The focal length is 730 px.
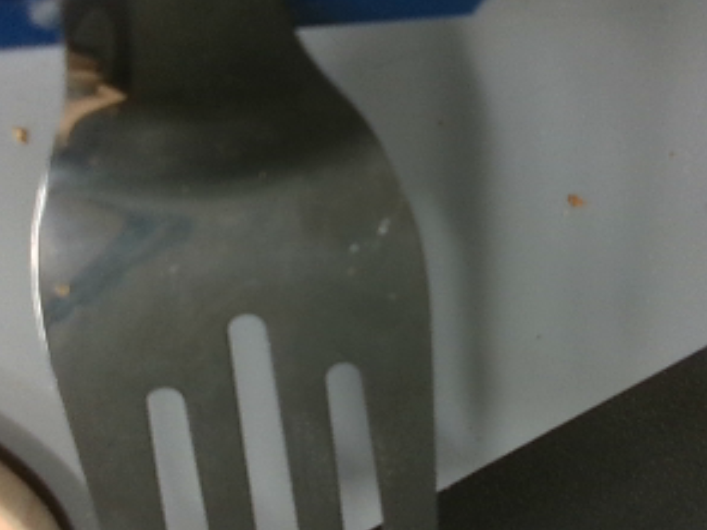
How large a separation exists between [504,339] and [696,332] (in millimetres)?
38

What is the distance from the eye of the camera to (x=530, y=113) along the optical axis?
0.123 meters

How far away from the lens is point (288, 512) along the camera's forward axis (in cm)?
16.2

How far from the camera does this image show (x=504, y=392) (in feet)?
0.493

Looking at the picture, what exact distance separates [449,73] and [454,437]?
0.077 metres

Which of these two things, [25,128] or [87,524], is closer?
[25,128]

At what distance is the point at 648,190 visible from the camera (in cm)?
13.0

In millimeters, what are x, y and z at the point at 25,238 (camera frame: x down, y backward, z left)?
(-5, -130, 57)

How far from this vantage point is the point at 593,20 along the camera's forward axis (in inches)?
4.59

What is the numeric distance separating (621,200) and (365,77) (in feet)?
0.168

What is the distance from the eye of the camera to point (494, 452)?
0.157 meters

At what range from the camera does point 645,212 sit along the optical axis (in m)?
0.132

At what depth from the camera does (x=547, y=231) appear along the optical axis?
0.133 m

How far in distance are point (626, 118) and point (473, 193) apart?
0.029 meters

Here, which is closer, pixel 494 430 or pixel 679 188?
pixel 679 188

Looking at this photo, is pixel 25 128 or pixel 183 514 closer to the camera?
pixel 25 128

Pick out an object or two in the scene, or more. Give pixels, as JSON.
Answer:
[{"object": "metal spatula", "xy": [231, 262]}]

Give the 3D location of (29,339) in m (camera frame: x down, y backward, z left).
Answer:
(0.014, -0.139, 0.060)
